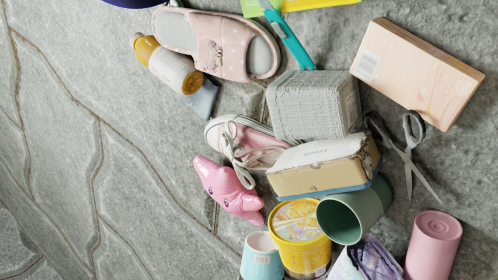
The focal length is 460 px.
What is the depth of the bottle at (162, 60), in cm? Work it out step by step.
Edges: (130, 37), (199, 89)
Physical size parallel to the image plane ≈ 17.2 cm
Size in pixels = √((199 − 130)² + (89 − 37)²) = 86 px
Distance = focal length × physical size / size in pixels = 460 × 17.2 / 86 = 92.0 cm
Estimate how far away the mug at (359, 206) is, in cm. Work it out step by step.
Edges: (318, 223), (392, 192)
Physical size parallel to the image plane ≈ 12.8 cm
Size in pixels = √((392 − 318)² + (223 − 192)²) = 80 px
Distance = focal length × physical size / size in pixels = 460 × 12.8 / 80 = 73.6 cm
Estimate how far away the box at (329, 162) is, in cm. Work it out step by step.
Edges: (267, 178), (380, 155)
Physical size parallel to the image plane ≈ 18.1 cm
Size in pixels = √((380 − 267)² + (178 − 155)²) = 115 px
Distance = focal length × physical size / size in pixels = 460 × 18.1 / 115 = 72.4 cm
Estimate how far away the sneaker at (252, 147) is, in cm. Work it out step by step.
Edges: (219, 115), (269, 168)
Physical size parallel to the image plane ≈ 13.6 cm
Size in pixels = √((269 − 219)² + (168 − 115)²) = 73 px
Distance = focal length × physical size / size in pixels = 460 × 13.6 / 73 = 85.7 cm
